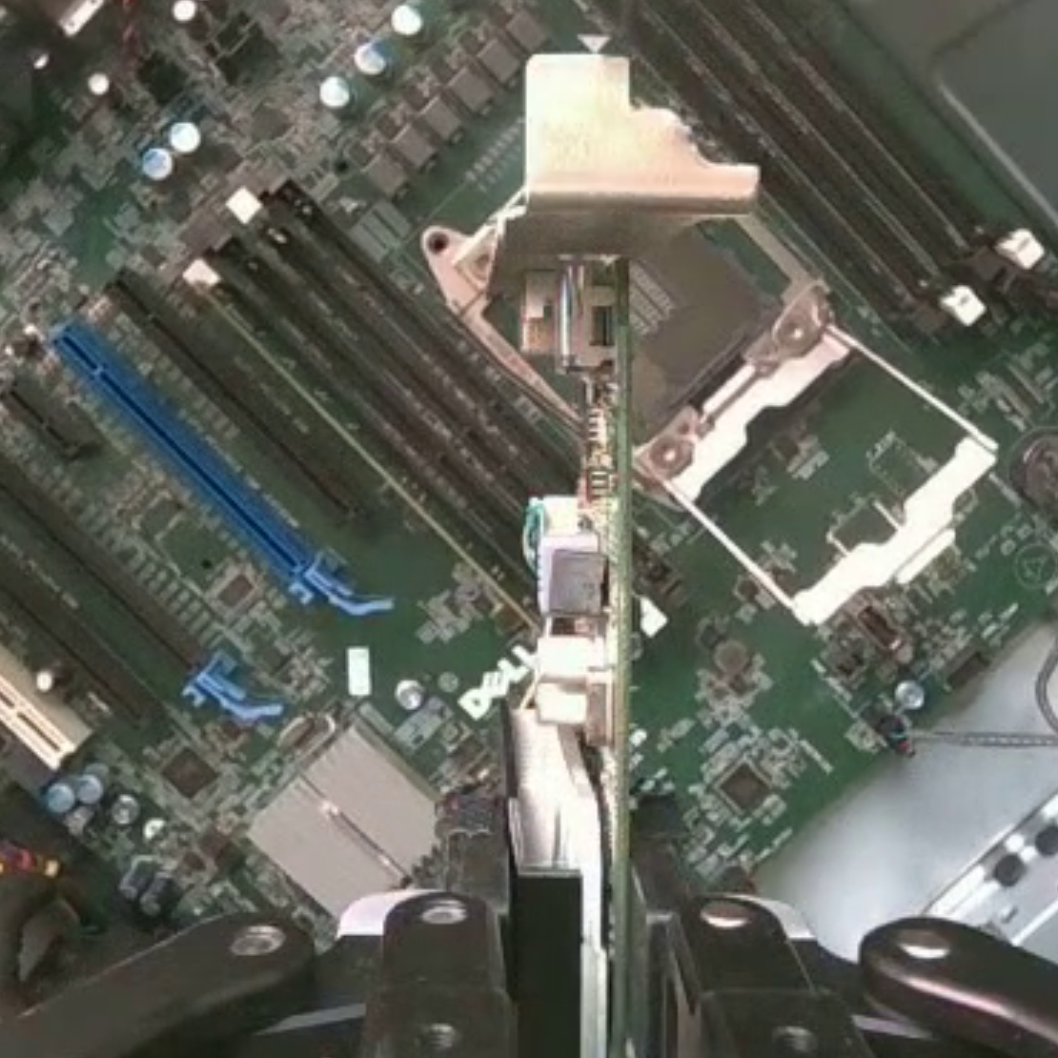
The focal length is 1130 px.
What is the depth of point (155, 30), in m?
0.292
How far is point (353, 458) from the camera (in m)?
0.307
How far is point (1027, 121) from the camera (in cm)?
27.2
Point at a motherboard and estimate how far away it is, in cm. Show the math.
Position in the image: (150, 501)
Endpoints: (80, 53), (802, 826)
Size in the image = sqrt((802 - 80)**2 + (826 - 53)**2) = 1058 px
Actual size ~ 29.0 cm
Distance = focal length * actual size / size in the image = 1130 * 29.0 / 1058 = 31.0 cm
